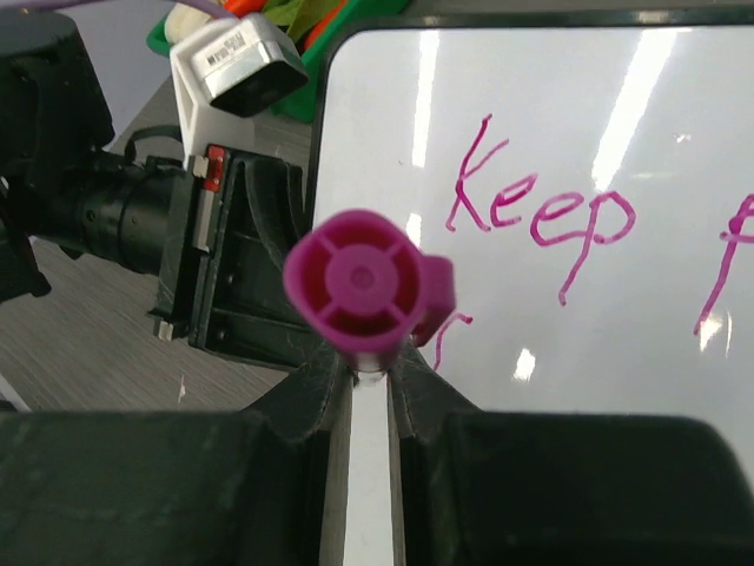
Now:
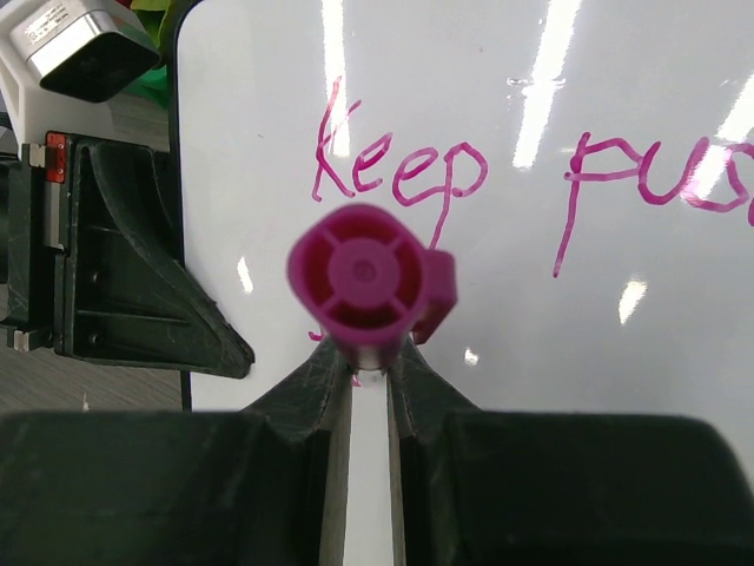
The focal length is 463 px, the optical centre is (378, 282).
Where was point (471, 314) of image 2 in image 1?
[598, 359]
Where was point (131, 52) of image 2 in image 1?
[287, 75]
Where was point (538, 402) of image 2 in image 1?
hidden
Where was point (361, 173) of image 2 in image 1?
[499, 210]
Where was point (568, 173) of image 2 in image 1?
[725, 234]
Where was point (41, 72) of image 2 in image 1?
[212, 92]
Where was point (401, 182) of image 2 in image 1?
[540, 222]
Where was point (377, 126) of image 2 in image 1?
[522, 166]
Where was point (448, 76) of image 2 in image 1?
[604, 125]
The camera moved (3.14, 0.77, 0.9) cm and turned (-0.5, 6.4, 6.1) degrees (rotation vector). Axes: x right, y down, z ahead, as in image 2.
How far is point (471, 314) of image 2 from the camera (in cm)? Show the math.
Match in image 1: (598, 359)
Lens distortion: small
Corrected for the turn = (598, 359) rotated by (0.5, -6.4, -6.1) degrees = (544, 331)
Disparity in x = 544 - 471 = 73 px
Pixels from centre = 544 - 378 = 166 px
Depth = (focal length · move right - pixels from centre · move ahead) / disparity = (463 · 3.14 - 166 · 0.9) / 73 = (1453.82 - 149.4) / 73 = 1304.42 / 73 = 17.9 cm
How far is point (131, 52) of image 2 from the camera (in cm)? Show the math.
Match in image 1: (287, 75)
Lens distortion: small
Corrected for the turn = (287, 75) rotated by (0.5, -6.4, -6.1) degrees = (209, 78)
Disparity in x = 209 - 131 = 78 px
Pixels from centre = 209 - 378 = -169 px
Depth = (focal length · move right - pixels from centre · move ahead) / disparity = (463 · 3.14 - (-169) · 0.9) / 78 = (1453.82 - (-152.1)) / 78 = 1605.92 / 78 = 20.6 cm
